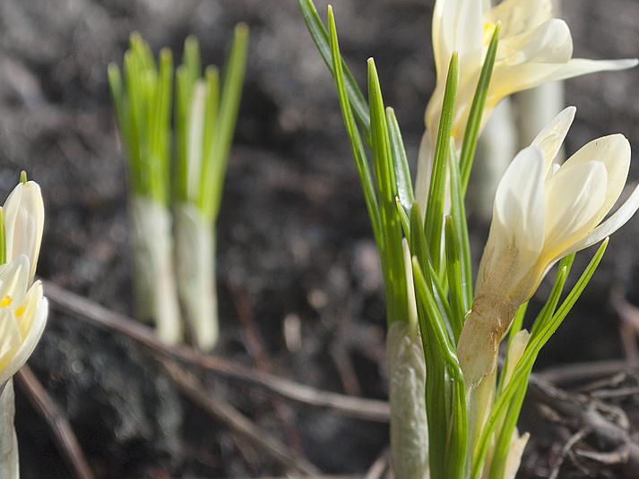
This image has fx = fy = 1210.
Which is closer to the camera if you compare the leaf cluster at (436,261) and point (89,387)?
That would be the leaf cluster at (436,261).
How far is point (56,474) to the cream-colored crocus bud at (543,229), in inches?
Close to 5.4 inches.
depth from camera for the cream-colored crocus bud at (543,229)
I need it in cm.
Close to 17.4 centimetres.
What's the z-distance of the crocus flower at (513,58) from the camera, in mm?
Approximately 187 millimetres.
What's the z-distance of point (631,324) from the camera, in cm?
Looks like 29.1 centimetres.
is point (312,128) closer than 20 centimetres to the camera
No
